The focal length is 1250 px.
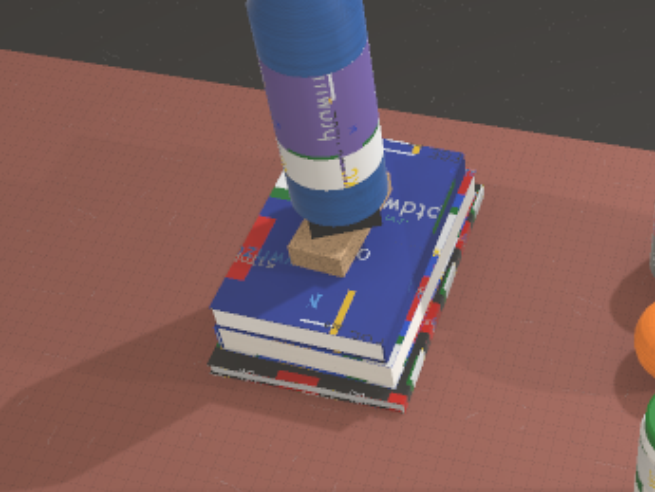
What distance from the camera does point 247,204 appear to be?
1134 mm

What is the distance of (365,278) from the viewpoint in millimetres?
974

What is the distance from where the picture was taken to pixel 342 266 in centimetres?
96.8

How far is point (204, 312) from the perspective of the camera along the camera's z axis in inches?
41.72

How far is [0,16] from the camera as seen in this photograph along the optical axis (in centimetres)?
274.6

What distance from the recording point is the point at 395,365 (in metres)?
0.961

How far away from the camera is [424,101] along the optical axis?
2.423 metres

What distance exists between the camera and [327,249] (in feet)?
3.174
